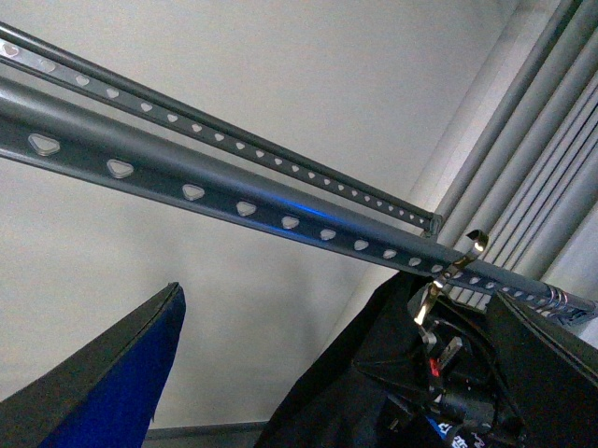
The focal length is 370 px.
Of point <55, 158> and point <511, 383>, is the latter farther from the camera?
no
Depth of point <540, 338> from the viewer, in cm? Digits only.
8.1
Which one's further back, point <140, 354> or point <351, 231>?
point <351, 231>
Tell me whether point <151, 346> is closer to the camera than point <489, 290>.
yes
Can you estimate how far point <351, 231> is from point <511, 383>, in cm? Digits only.
29.0
